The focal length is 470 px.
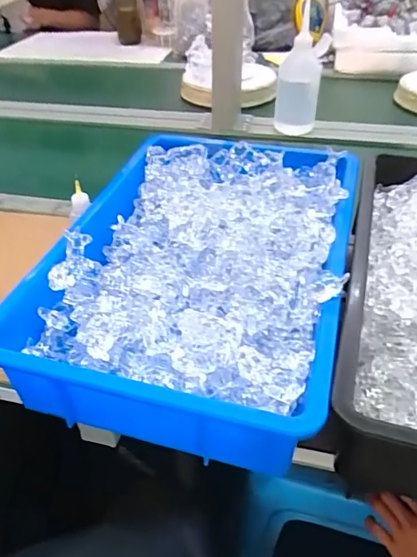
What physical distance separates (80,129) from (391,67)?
696 mm

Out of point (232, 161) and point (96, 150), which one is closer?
point (232, 161)

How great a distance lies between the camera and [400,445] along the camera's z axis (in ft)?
0.98

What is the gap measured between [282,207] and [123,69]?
92.3 cm

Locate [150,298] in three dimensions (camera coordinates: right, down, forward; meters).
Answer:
(-0.055, 0.020, 0.446)

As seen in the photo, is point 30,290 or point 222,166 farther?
point 222,166

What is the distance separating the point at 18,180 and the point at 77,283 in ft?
2.60

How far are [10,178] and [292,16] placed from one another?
810mm

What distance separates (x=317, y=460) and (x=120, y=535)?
0.26 meters

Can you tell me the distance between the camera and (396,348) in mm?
394

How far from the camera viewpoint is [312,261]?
429 mm

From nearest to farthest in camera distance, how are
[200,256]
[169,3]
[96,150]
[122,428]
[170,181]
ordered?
[122,428] → [200,256] → [170,181] → [96,150] → [169,3]

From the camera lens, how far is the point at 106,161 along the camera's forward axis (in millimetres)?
1032

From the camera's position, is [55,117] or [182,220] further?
[55,117]

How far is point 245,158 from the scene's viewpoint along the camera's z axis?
24.14 inches

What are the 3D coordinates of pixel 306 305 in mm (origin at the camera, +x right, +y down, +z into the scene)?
(80, 22, 393)

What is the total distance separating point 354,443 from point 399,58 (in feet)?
3.26

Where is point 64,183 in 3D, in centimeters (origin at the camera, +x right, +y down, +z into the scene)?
(-33.3, -22.0, 108.7)

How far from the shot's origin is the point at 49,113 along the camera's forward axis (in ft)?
3.29

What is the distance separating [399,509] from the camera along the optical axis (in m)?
0.57

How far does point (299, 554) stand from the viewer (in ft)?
2.79

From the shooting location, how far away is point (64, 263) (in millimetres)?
448

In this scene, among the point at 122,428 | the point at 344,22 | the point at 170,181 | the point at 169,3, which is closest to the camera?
the point at 122,428
